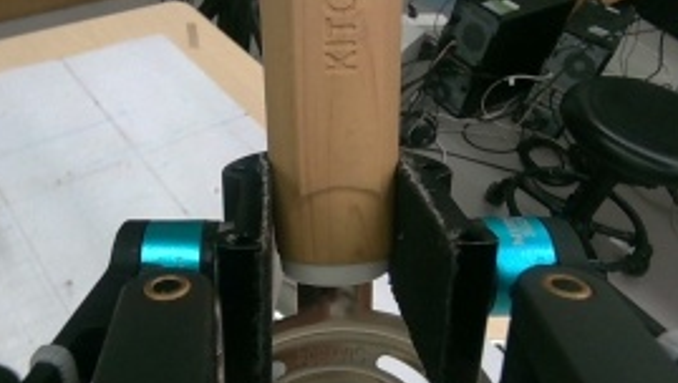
real distance the wooden handle at (328, 66) to the point at (666, 253) (inches):
67.6
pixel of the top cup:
Not found.
